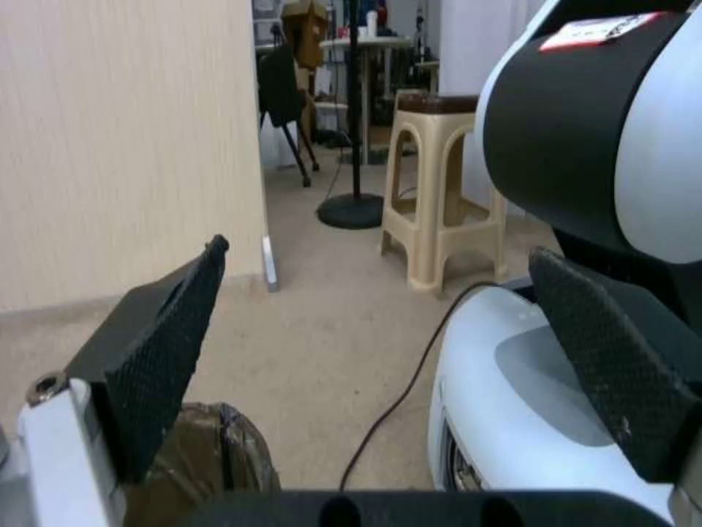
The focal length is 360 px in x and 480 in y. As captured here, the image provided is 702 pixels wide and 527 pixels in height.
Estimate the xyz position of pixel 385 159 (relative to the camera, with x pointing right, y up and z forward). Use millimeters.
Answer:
(273, 641, 2967)

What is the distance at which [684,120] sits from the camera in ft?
0.75

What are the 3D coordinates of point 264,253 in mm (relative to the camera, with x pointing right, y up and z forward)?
(-297, 24, 1215)

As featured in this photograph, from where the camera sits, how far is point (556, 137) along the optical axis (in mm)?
305

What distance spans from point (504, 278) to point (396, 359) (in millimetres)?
556

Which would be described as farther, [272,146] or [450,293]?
[272,146]

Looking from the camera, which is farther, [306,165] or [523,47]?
[306,165]

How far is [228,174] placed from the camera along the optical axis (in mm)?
1163

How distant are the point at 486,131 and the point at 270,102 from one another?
2.02 metres

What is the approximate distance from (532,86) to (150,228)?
1.14m

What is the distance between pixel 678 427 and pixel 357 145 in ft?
5.68

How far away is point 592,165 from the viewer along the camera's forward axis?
0.28 m

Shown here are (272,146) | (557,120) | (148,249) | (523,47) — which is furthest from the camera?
(272,146)

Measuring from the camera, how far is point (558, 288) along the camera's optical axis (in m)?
0.11

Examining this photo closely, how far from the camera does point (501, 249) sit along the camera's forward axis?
1228mm

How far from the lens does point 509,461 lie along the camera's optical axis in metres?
0.38

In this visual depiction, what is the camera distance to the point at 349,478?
61.7 cm

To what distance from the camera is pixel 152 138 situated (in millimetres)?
1079

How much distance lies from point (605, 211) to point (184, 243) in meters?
1.17

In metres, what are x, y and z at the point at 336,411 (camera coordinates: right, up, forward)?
(-0.033, -0.231, 0.743)

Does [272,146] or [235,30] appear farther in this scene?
[272,146]

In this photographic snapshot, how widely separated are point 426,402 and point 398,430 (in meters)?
0.09

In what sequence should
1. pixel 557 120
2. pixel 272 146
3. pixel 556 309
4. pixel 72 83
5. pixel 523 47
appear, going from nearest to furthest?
pixel 556 309 < pixel 557 120 < pixel 523 47 < pixel 72 83 < pixel 272 146
